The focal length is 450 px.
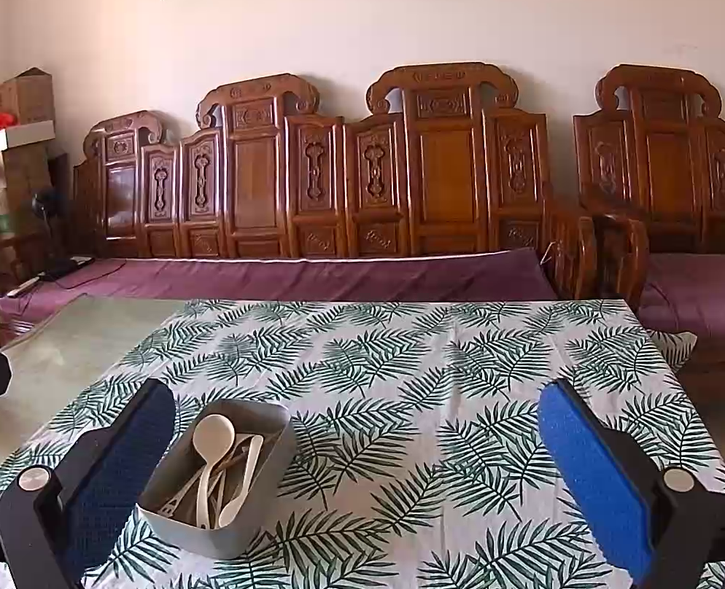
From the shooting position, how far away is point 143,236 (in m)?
1.781

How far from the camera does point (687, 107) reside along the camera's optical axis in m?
1.170

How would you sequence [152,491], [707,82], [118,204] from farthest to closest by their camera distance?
[118,204], [707,82], [152,491]

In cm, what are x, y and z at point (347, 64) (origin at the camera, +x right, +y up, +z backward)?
(-5.2, 82.0, -145.8)

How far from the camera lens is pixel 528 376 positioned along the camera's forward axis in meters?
0.634

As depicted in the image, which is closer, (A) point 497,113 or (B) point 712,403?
(B) point 712,403

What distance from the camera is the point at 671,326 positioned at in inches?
33.86

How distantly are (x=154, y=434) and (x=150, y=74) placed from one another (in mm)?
2013

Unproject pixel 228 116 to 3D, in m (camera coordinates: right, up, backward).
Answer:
(-0.519, 0.683, -1.585)

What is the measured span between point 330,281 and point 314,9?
100.1 centimetres

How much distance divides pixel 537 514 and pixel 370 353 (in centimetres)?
40.2

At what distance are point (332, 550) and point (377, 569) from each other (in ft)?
0.168

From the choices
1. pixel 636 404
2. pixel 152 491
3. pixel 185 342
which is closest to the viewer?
pixel 152 491

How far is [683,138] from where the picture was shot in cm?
119.7

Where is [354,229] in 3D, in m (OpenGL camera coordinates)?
(-0.029, 0.223, -1.550)

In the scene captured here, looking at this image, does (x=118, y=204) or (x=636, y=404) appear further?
(x=118, y=204)

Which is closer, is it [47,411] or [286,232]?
[47,411]

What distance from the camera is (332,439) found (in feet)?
1.821

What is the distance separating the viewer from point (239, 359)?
75.4cm

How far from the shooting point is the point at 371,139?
148.7cm

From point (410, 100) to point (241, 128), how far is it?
64.8 centimetres

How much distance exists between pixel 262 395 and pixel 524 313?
1.634 feet

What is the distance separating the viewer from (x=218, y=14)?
4.827 ft
